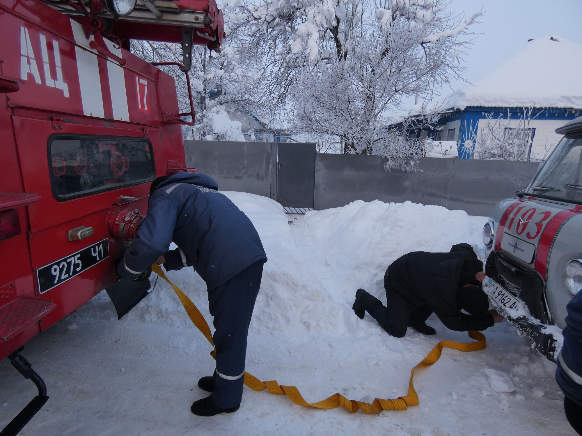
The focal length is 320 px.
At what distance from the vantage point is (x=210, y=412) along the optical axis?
2225mm

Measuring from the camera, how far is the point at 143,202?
310 cm

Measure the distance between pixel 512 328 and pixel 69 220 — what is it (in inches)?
163

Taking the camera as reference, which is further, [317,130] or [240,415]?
[317,130]

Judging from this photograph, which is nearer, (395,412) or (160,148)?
(395,412)

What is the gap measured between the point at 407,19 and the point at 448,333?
8493 mm

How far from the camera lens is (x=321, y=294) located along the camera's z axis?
3688mm

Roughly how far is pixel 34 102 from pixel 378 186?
7769mm

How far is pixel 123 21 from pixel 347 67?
19.8ft

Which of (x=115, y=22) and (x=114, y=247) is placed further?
(x=115, y=22)

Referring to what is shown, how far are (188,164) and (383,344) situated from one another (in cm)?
802

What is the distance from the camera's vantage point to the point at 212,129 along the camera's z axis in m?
12.0

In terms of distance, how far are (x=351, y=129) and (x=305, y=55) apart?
2946 millimetres

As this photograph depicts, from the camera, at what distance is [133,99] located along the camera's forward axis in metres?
2.79

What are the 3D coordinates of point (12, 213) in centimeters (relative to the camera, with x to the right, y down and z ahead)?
(-144, -2, 167)

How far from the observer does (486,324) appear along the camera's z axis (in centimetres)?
282

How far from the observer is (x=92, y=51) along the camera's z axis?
228cm

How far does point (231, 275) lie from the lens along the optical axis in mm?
2090

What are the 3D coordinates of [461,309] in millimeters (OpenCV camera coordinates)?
(1713, 926, 3238)

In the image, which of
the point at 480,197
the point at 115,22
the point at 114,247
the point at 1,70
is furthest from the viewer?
the point at 480,197

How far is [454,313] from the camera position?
282cm

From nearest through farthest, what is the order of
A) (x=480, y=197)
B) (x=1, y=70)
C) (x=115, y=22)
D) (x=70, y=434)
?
(x=1, y=70) < (x=70, y=434) < (x=115, y=22) < (x=480, y=197)

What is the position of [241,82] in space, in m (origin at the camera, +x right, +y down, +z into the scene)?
(-2.01, -5.58, 13.20)
